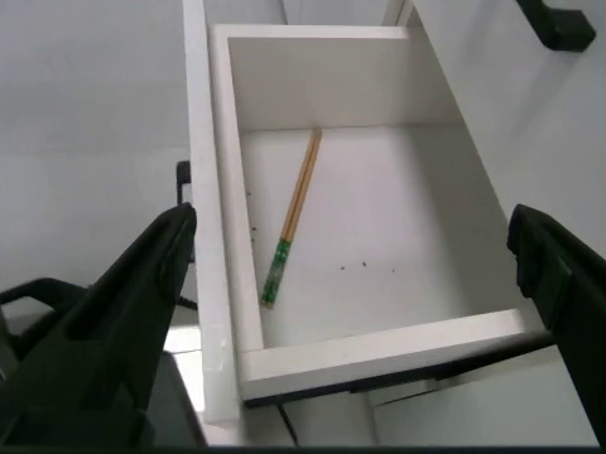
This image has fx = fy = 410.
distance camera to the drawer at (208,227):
26.0 cm
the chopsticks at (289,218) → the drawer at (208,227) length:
19.9 cm
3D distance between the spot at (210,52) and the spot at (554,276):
37.5 cm
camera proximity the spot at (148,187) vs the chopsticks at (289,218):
the chopsticks at (289,218)
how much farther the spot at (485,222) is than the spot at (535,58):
23.5 cm
